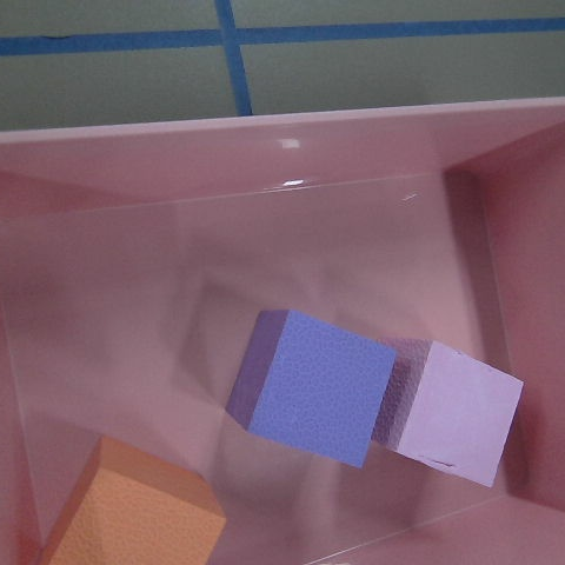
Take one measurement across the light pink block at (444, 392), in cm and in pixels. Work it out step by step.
Physical span: about 6.1 cm
Endpoints: (422, 461), (458, 351)
Apparent span = sqrt((458 - 422)^2 + (461 - 351)^2) = 116 px
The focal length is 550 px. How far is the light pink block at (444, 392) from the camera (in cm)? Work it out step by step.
Distance from the camera = focal length * physical span / apparent span = 550 * 6.1 / 116 = 28.9 cm
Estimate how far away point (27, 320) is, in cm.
28.1
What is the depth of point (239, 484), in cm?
31.0
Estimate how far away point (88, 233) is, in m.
0.29
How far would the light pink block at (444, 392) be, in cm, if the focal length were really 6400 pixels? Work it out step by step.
Distance from the camera = focal length * physical span / apparent span = 6400 * 6.1 / 116 = 336.6 cm
